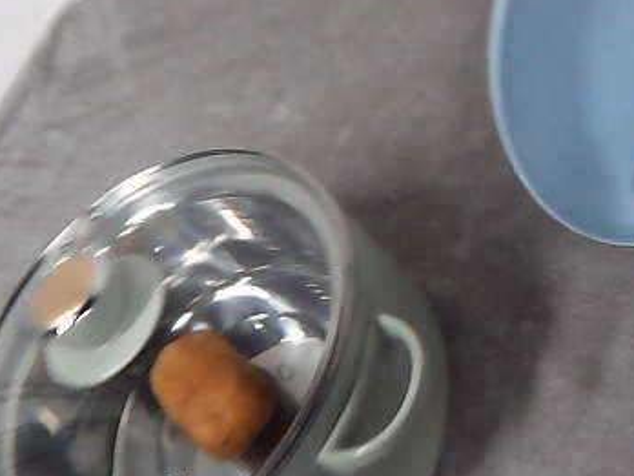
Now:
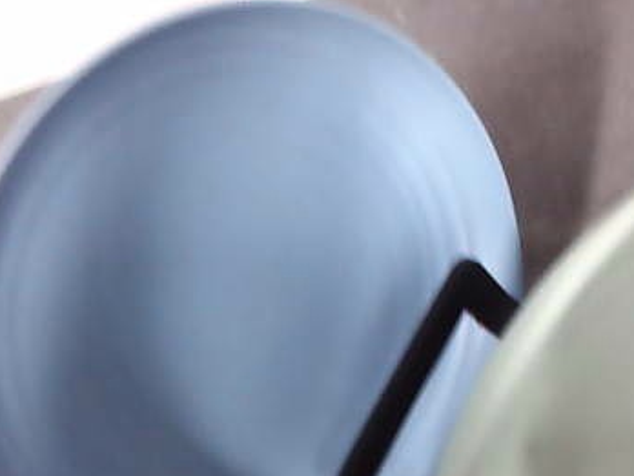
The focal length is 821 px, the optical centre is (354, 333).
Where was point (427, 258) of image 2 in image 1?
out of view
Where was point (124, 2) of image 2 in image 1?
out of view
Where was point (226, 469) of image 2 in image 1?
[591, 138]
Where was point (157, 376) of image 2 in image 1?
[574, 54]
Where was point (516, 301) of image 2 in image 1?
out of view
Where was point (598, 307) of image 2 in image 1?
out of view
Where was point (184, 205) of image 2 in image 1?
out of view
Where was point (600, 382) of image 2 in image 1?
out of view
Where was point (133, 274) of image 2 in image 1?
out of view
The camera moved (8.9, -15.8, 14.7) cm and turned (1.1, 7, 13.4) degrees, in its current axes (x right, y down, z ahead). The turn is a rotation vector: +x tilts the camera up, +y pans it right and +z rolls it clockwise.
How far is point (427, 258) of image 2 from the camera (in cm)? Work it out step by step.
Match in image 1: out of view, so can't triangulate
Estimated depth ~ 30.0 cm
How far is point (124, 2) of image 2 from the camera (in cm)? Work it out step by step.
Match in image 1: out of view, so can't triangulate
Estimated depth ~ 50.7 cm
